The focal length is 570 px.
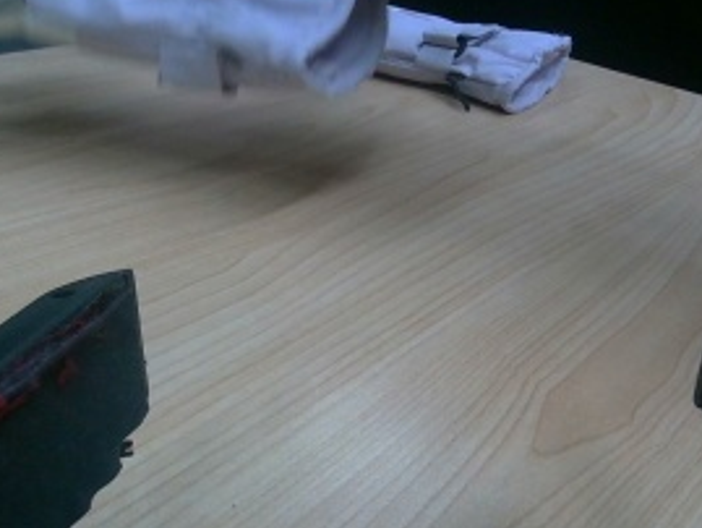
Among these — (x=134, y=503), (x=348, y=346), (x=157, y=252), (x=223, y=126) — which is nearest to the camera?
(x=134, y=503)

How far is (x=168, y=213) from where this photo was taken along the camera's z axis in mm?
255

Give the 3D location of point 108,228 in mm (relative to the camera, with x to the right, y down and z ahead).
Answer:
(-103, -15, 243)

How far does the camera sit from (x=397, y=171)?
297mm

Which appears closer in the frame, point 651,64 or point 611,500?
point 611,500

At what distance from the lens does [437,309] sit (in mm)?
205

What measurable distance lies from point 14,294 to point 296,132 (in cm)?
17.8

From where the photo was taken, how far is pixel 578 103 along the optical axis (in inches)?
15.37

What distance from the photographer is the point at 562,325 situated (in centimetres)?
19.9

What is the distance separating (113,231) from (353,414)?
0.139m

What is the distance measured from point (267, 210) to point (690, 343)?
178 millimetres

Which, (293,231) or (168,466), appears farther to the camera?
(293,231)

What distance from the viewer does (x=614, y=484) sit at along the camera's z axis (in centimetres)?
14.6

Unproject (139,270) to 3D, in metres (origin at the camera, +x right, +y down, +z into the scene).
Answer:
(-0.081, 0.003, 0.219)

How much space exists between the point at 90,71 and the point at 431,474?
0.387m

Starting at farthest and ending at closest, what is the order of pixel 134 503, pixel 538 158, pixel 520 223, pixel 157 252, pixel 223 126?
pixel 223 126, pixel 538 158, pixel 520 223, pixel 157 252, pixel 134 503

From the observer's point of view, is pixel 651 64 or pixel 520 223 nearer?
pixel 520 223

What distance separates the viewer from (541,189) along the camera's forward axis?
0.936 ft

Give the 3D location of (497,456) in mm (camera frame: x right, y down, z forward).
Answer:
(40, 53, 154)

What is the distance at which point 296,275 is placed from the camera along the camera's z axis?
0.719 ft

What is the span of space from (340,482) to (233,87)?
174mm

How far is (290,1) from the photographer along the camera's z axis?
228 millimetres

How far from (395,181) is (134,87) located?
0.211 metres
